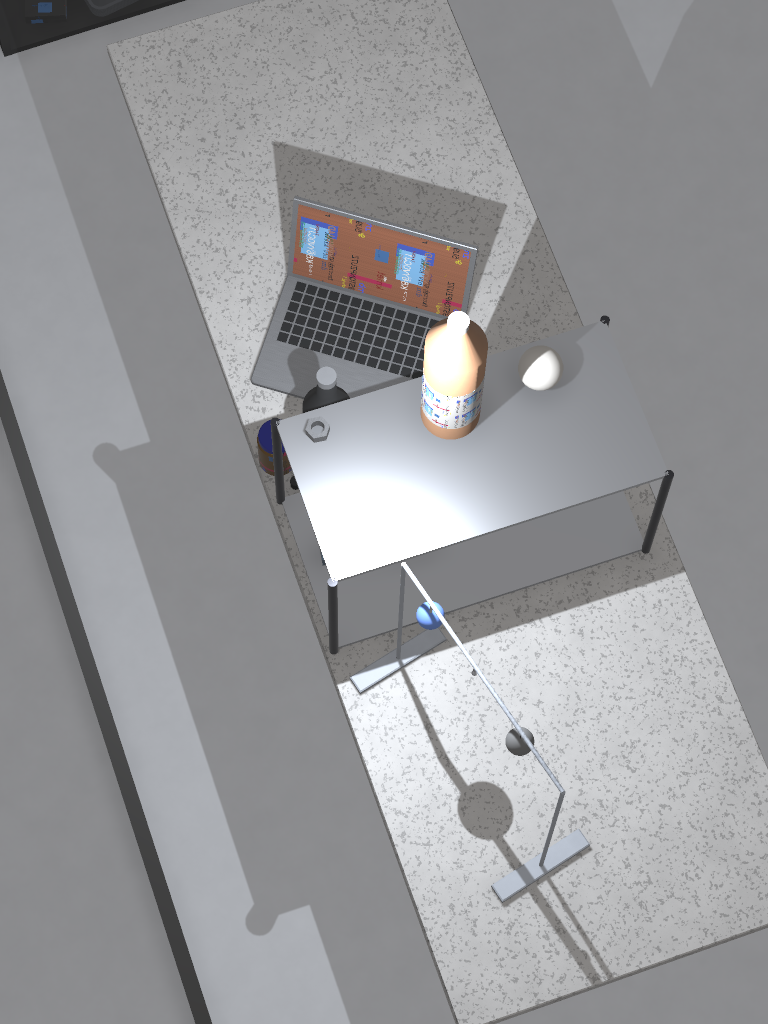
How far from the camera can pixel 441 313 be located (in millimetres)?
4105

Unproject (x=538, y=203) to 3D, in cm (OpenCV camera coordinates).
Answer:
(31.3, -62.4, 511.1)

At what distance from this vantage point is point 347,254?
13.309ft

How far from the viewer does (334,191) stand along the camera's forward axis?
165.75 inches

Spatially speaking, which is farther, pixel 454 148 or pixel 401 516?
pixel 454 148

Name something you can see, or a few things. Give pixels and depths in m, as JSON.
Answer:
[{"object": "ball", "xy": [518, 742], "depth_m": 3.449}, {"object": "laptop", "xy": [359, 301], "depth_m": 4.123}]

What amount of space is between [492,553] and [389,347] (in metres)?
0.389

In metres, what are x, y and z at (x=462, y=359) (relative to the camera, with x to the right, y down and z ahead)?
(0.108, -0.210, 3.475)

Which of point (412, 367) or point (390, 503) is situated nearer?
point (390, 503)

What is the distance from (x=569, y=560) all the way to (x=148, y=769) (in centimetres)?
108.9

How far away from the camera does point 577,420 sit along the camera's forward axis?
3722mm

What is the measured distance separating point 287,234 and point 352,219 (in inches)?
8.71

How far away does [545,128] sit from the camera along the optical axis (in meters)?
5.174

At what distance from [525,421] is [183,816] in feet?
4.232

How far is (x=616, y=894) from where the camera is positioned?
12.420 feet

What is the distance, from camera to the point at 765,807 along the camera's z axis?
12.589 ft

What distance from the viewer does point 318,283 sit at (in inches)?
162.75
